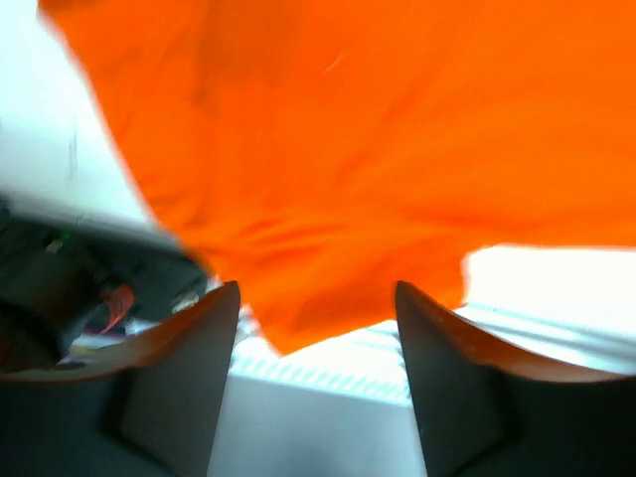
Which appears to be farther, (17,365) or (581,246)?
(581,246)

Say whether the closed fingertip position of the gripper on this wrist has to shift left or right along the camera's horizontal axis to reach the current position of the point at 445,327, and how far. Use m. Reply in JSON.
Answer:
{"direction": "right", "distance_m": 0.033}

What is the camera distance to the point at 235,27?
185 mm

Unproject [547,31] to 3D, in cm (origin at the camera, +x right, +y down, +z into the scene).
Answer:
(11.1, -10.4, 18.9)

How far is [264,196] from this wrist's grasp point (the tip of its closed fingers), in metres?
0.10

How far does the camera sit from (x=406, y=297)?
4.95 inches

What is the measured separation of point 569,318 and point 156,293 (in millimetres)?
320

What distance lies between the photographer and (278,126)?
0.21 metres

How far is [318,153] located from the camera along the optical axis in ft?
0.72

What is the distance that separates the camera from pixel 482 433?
61 mm

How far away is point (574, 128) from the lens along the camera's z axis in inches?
8.46

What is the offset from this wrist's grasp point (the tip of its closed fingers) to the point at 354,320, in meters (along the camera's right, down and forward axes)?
(0.025, 0.035, 0.121)

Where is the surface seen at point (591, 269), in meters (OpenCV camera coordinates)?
(0.195, 0.018, 0.277)

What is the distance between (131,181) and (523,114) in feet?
0.74

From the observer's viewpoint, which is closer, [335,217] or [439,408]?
[439,408]

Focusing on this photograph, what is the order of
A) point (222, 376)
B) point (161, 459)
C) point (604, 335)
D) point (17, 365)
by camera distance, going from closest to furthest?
point (161, 459)
point (222, 376)
point (17, 365)
point (604, 335)

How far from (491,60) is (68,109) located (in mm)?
227

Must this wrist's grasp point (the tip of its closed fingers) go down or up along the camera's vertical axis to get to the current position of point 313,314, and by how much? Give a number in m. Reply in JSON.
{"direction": "down", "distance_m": 0.033}

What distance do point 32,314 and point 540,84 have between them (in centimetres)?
28.9

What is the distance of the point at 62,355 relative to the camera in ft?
0.64

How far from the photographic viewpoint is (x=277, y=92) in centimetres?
20.1

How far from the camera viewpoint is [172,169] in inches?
8.88

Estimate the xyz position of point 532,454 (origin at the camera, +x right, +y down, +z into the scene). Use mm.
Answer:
(29, 28, 52)

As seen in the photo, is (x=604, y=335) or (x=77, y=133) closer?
(x=77, y=133)

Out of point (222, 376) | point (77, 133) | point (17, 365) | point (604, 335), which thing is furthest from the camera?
point (604, 335)

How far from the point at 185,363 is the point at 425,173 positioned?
18.6 cm

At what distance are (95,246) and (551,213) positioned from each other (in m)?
0.29
